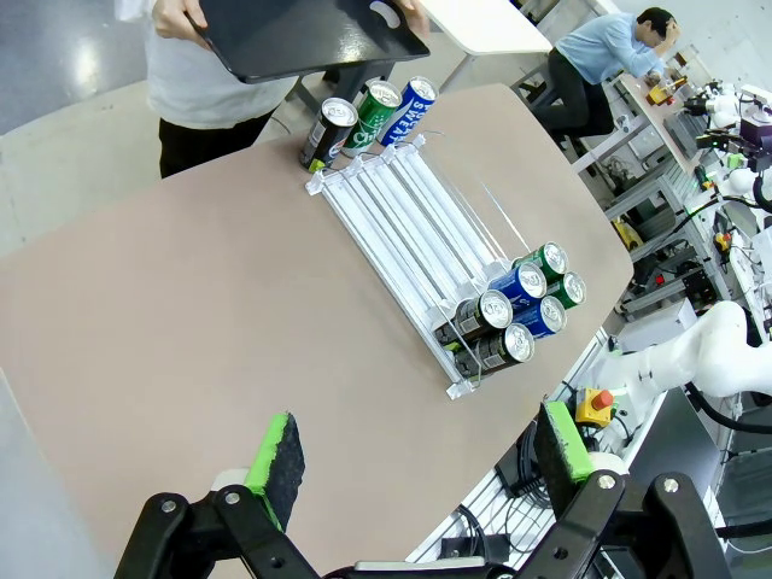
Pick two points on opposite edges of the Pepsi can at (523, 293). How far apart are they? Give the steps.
Physical size ≈ 5.4 cm
Opposite edges: (510, 271), (531, 305)
Size in pixels = sqrt((531 - 510)^2 + (305 - 271)^2) = 40 px
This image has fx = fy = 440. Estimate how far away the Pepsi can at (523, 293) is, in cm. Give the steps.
Depth = focal length * physical size / size in pixels = 440 * 5.4 / 40 = 59.4 cm
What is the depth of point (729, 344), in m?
0.67
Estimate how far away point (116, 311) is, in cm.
44.5
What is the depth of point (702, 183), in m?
2.13
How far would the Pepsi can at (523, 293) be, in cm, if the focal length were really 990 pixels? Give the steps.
Depth = focal length * physical size / size in pixels = 990 * 5.4 / 40 = 133.7 cm
